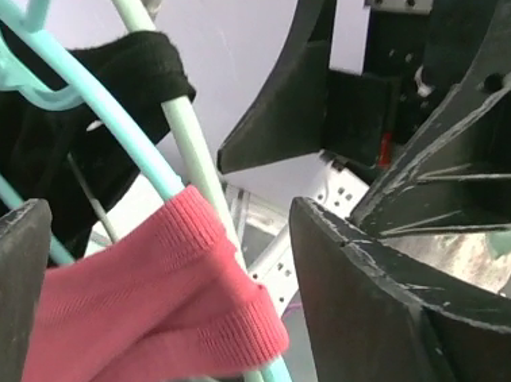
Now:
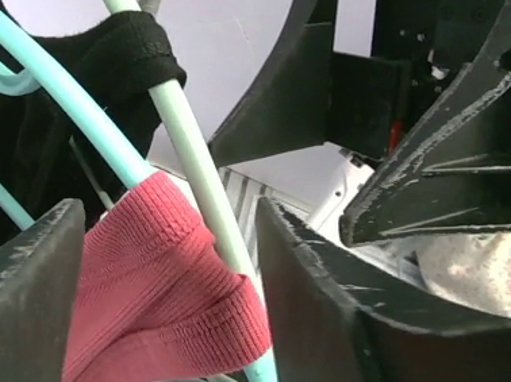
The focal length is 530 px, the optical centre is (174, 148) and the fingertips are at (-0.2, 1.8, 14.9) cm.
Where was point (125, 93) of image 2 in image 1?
[139, 106]
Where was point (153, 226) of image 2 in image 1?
[185, 234]
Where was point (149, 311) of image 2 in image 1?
[174, 314]
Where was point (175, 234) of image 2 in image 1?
[205, 242]
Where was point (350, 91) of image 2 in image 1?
[344, 104]
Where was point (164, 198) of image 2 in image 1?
[196, 209]
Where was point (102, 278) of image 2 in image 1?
[127, 282]
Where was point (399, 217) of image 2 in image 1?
[397, 219]
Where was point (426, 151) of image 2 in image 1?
[421, 161]
